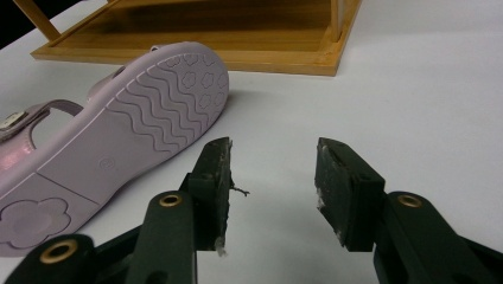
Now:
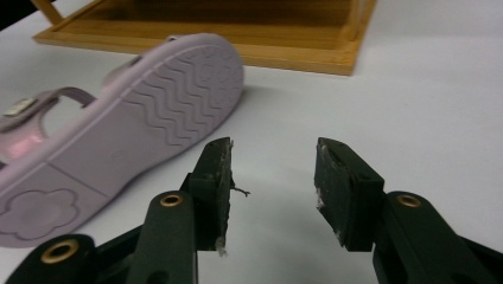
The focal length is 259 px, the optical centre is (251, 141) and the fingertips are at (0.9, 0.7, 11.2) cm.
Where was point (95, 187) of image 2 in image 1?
[85, 195]
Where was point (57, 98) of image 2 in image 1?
[48, 111]
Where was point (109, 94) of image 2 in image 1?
[94, 104]
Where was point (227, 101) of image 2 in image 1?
[213, 106]
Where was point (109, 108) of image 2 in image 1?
[95, 117]
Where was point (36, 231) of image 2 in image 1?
[29, 240]
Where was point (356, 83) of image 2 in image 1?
[340, 83]
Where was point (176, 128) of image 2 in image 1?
[162, 134]
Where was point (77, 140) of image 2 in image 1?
[64, 149]
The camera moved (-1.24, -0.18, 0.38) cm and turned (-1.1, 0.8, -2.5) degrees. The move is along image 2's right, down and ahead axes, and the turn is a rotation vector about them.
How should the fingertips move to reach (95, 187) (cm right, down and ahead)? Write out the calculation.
Same point in image 1: (85, 195)
Lens distortion: small
With the camera's turn undone = (85, 195) rotated by (1.1, -0.8, 2.5) degrees = (78, 183)
Shift in x = 78 - 95 = -17 px
Pixels from centre = 78 - 251 = -173 px
Depth = (focal length * move right - pixels from centre * move ahead) / shift = (259 * (-1.24) - (-173) * 0.38) / (-17) = (-321.16 - (-65.74)) / (-17) = -255.42 / (-17) = 15.0 cm
Right of the camera = (x - centre x) * depth / focal length = (95 - 251) * 15.0 / 259 = -9.0 cm
Down from the camera = (y - centre y) * depth / focal length = (187 - 141) * 15.0 / 259 = 2.7 cm
From the fingertips = (right, down, depth) - fingertips = (-9.0, 2.7, 15.0) - (0.9, 0.7, 11.2) = (-9.9, 2.0, 3.8) cm
Is that point where the fingertips would close? no
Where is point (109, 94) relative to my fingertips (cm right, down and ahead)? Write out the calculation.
Same point in image 1: (94, 104)
Lens distortion: small
With the camera's turn undone = (94, 104) rotated by (1.1, -0.8, 2.5) degrees = (90, 92)
Shift in x = 90 - 109 = -19 px
Pixels from centre = 90 - 251 = -161 px
Depth = (focal length * move right - pixels from centre * move ahead) / shift = (259 * (-1.24) - (-161) * 0.38) / (-19) = (-321.16 - (-61.18)) / (-19) = -259.98 / (-19) = 13.7 cm
Right of the camera = (x - centre x) * depth / focal length = (109 - 251) * 13.7 / 259 = -7.5 cm
Down from the camera = (y - centre y) * depth / focal length = (94 - 141) * 13.7 / 259 = -2.5 cm
From the fingertips = (right, down, depth) - fingertips = (-7.5, -2.5, 13.7) - (0.9, 0.7, 11.2) = (-8.4, -3.2, 2.5) cm
Is that point where the fingertips would close? no
